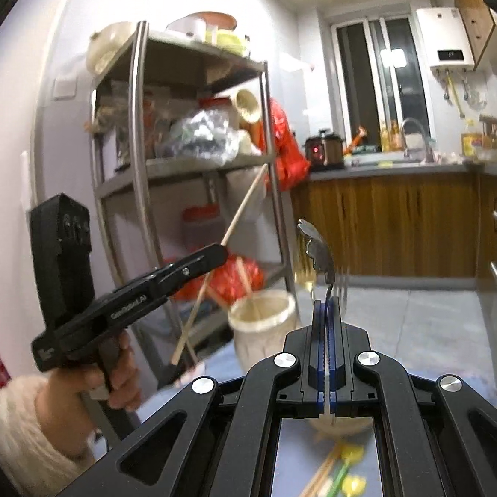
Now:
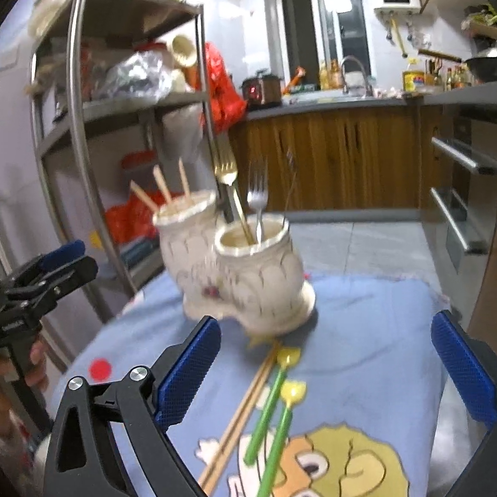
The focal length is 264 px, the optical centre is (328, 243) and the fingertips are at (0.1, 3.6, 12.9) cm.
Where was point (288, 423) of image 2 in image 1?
out of view
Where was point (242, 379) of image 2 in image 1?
[307, 468]
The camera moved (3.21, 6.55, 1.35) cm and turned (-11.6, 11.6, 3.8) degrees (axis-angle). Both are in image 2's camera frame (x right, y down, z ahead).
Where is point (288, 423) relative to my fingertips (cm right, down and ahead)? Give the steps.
Same point in image 1: out of view, so can't triangulate
Depth ≈ 18.6 cm
Right of the camera ≈ -3.4 cm
Down from the camera ≈ 15.5 cm
Offset = (right, down, depth) - fingertips = (-3.4, 15.5, 18.6) - (0.1, 3.6, 12.9) = (-3.5, 11.9, 5.7) cm
Is that point where the fingertips would close? no
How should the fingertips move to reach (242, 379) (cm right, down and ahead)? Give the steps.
Same point in image 1: (307, 468)
Lens distortion: too large to triangulate
Depth ≈ 23.1 cm
Right of the camera ≈ -8.6 cm
Down from the camera ≈ 13.8 cm
Offset = (right, down, depth) - fingertips = (-8.6, 13.8, 23.1) - (0.1, 3.6, 12.9) = (-8.7, 10.2, 10.2) cm
Is that point where the fingertips would close? no
